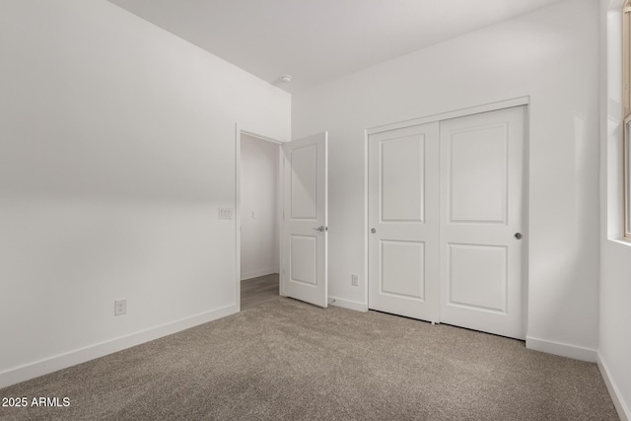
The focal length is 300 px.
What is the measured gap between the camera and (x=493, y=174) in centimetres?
261

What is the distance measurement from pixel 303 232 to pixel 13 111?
265 centimetres

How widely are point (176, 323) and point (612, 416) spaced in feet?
10.00

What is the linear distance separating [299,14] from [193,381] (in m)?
2.80

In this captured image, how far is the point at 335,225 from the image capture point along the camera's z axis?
3.58 m

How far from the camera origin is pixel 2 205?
1.85m

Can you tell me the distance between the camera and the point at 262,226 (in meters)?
5.50

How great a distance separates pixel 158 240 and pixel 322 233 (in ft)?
5.44

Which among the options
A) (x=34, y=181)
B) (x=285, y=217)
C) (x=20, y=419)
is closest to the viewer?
(x=20, y=419)

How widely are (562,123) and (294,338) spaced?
2.70 meters

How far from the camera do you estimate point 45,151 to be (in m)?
2.03

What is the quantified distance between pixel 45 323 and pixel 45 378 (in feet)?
1.11

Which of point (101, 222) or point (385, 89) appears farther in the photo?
point (385, 89)

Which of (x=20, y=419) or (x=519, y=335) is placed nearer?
(x=20, y=419)

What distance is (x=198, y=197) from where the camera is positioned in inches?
116

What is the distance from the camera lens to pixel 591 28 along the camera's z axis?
2.18 m

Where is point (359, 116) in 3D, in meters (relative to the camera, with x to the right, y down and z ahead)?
(0.50, -1.06, 3.39)

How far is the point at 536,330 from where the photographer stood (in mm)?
2338

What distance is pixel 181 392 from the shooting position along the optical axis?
1778mm

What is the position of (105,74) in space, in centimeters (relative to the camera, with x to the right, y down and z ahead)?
(-162, -105, 232)

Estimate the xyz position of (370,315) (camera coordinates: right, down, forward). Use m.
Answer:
(0.58, 1.11, 3.16)

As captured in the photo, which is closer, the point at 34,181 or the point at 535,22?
the point at 34,181

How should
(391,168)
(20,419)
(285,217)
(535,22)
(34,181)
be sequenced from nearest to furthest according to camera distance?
(20,419) → (34,181) → (535,22) → (391,168) → (285,217)
